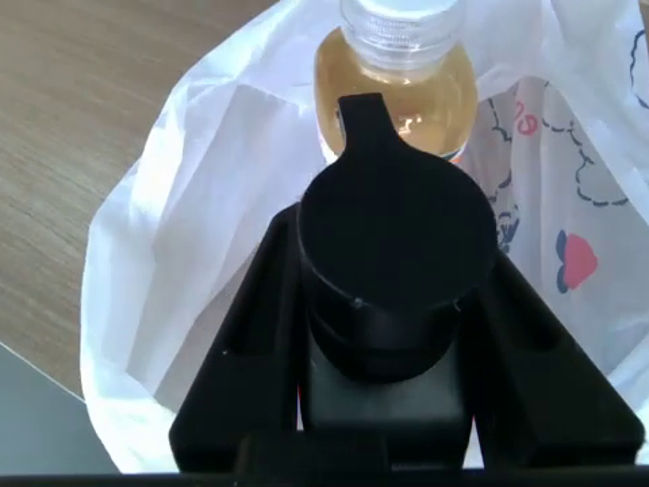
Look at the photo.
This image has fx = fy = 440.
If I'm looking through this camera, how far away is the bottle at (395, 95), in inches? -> 6.3 inches
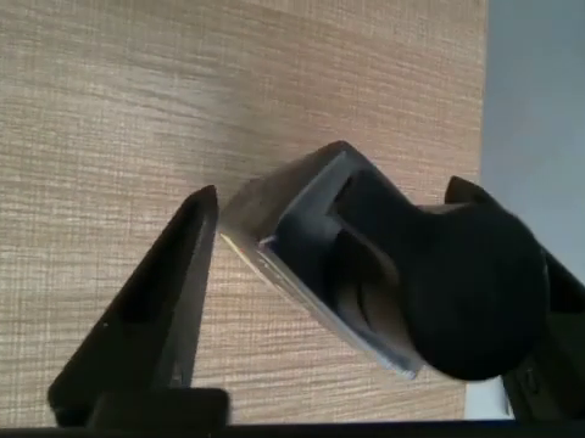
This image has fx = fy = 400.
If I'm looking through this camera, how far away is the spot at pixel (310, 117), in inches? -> 8.0 inches
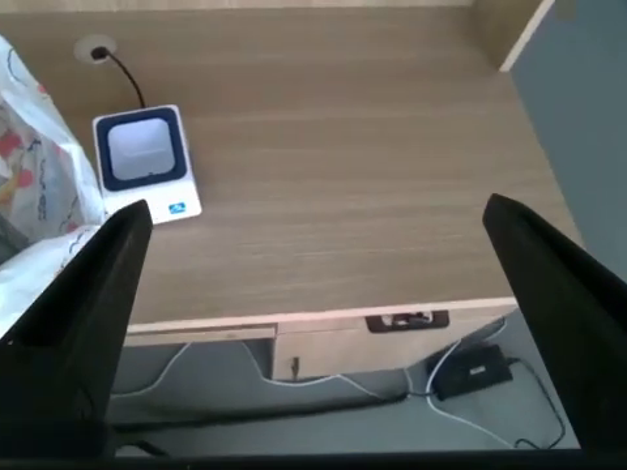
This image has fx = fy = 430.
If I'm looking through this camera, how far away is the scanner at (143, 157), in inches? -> 17.4 inches
